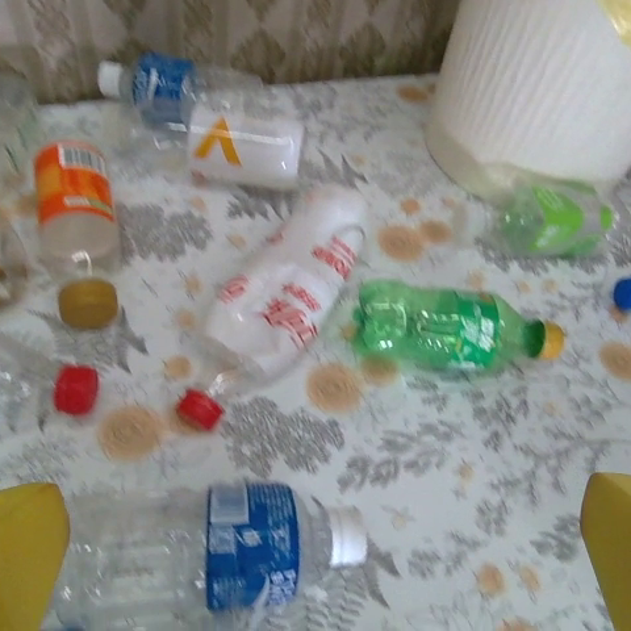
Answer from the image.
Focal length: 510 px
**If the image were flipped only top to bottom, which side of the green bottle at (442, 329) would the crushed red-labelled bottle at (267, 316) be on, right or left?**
left

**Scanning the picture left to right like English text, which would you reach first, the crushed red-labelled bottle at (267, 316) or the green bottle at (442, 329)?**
the crushed red-labelled bottle

